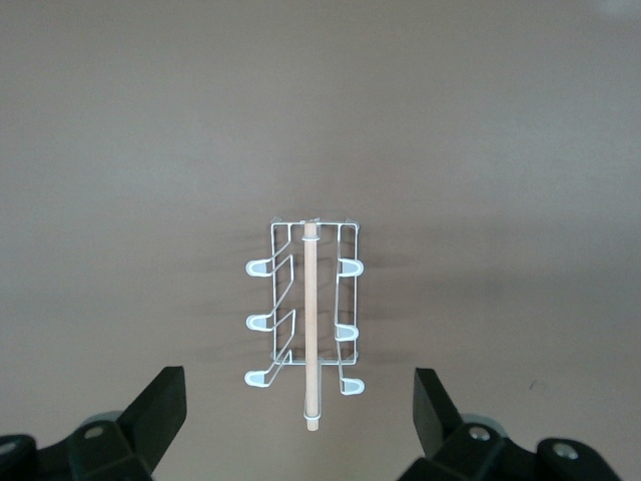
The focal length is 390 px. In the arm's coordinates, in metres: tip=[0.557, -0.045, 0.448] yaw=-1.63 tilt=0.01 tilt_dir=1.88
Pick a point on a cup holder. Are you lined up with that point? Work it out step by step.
Cup holder: pixel (311, 322)
Spot straight below the gripper: (317, 277)
Offset right in the image ≈ -0.008 m
Offset up in the image ≈ -0.052 m
Image right, in the arm's axes = (cos(yaw), sin(yaw)) = (cos(-1.63), sin(-1.63)) = (-0.059, -0.998)
Image up, in the arm's axes = (-sin(yaw), cos(yaw)) = (0.998, -0.059)
Move = offset right × image right + offset up × image up = -0.008 × (-0.059, -0.998) + (-0.052) × (0.998, -0.059) = (-0.051, 0.011) m
New position = tip + move = (0.557, -0.045) + (-0.051, 0.011) = (0.506, -0.034) m
Distance to move = √((-0.051)² + 0.011²) = 0.052 m
Lined up (within 0.02 m)? 0.052 ≥ 0.02, so no
